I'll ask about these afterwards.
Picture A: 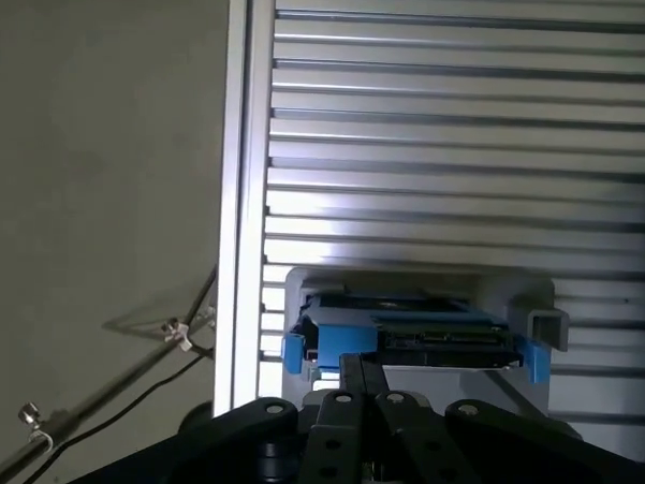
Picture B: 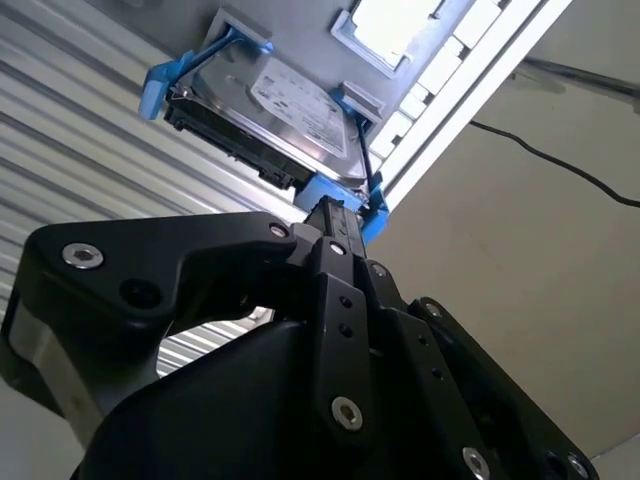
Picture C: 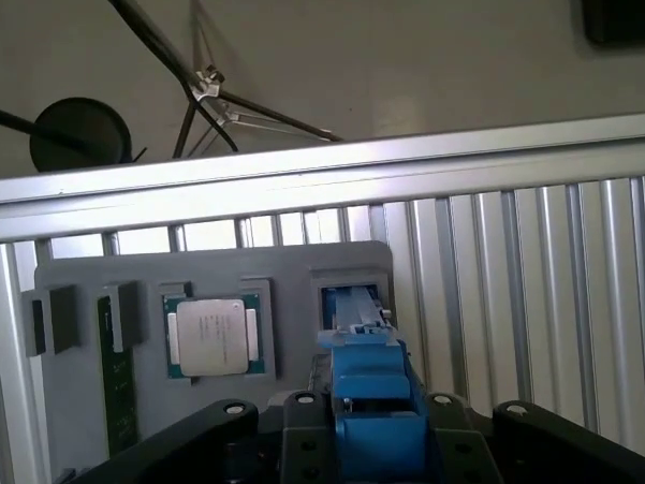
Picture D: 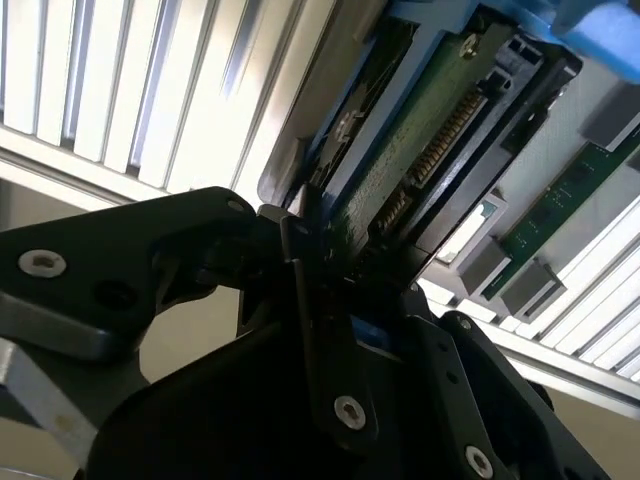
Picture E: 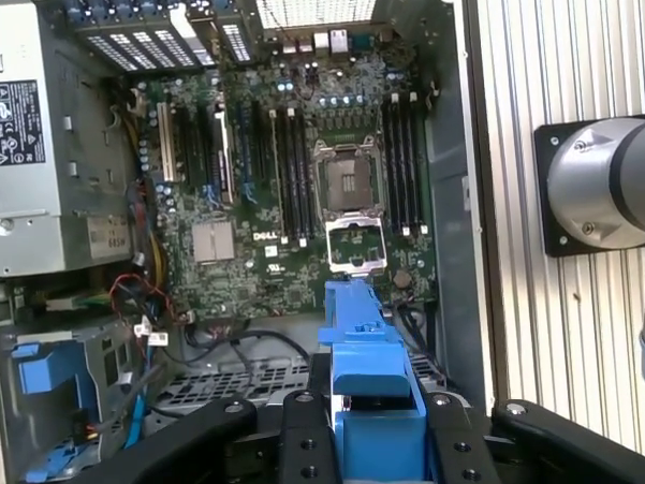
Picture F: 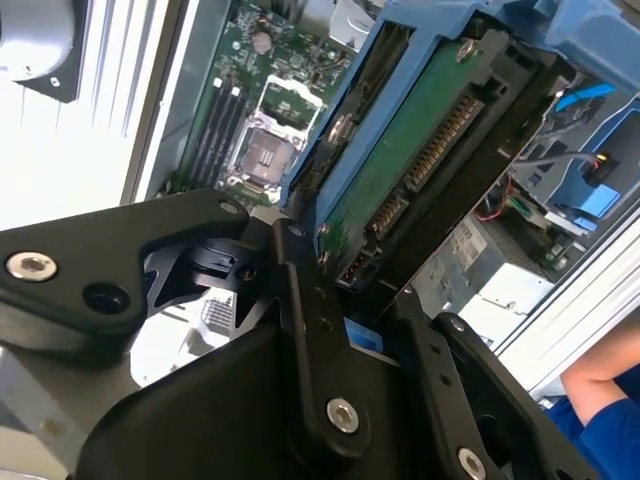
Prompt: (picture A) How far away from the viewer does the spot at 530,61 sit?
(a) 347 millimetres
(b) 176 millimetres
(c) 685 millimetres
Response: (a) 347 millimetres

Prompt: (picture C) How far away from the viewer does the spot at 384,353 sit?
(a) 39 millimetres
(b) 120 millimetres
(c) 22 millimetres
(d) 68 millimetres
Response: (b) 120 millimetres

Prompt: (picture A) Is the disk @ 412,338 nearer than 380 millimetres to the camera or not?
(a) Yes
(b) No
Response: (a) Yes

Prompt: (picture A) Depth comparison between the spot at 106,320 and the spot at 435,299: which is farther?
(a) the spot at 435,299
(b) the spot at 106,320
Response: (b) the spot at 106,320

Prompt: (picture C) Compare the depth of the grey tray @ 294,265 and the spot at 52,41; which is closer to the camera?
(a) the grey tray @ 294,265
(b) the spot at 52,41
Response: (a) the grey tray @ 294,265

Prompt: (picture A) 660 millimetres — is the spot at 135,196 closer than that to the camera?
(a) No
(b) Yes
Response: (a) No

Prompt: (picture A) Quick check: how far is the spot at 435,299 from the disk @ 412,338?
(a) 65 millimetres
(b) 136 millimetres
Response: (b) 136 millimetres

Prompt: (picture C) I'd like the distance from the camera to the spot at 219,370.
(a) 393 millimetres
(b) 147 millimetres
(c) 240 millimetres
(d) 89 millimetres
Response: (c) 240 millimetres

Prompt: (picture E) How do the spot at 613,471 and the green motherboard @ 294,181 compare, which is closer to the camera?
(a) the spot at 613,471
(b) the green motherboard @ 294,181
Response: (a) the spot at 613,471

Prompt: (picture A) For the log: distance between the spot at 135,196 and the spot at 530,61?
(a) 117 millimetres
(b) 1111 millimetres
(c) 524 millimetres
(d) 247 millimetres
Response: (b) 1111 millimetres

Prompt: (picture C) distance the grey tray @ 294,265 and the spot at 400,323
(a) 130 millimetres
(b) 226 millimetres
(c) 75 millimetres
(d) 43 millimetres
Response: (c) 75 millimetres

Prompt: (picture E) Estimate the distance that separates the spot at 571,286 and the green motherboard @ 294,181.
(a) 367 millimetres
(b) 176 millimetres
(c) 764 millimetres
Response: (a) 367 millimetres

